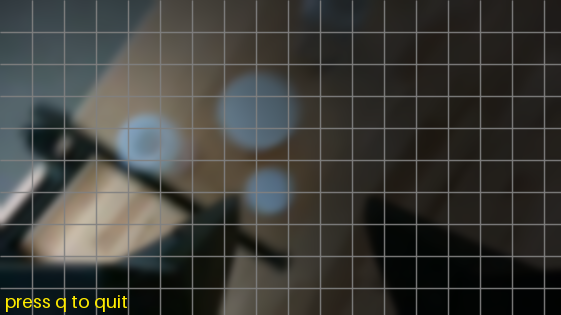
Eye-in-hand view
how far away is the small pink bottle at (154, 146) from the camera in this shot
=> 6.2 inches
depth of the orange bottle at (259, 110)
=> 6.2 inches
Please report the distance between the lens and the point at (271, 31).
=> 9.2 inches
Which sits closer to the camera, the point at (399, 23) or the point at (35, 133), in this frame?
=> the point at (399, 23)
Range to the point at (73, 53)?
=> 40.6 inches
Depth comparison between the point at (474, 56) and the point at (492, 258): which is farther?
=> the point at (474, 56)
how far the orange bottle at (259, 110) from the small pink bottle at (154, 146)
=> 2.4 inches
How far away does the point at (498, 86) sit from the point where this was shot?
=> 15.4 inches
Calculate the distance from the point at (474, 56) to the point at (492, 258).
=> 17.1 inches
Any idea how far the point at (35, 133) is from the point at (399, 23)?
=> 15.7 inches
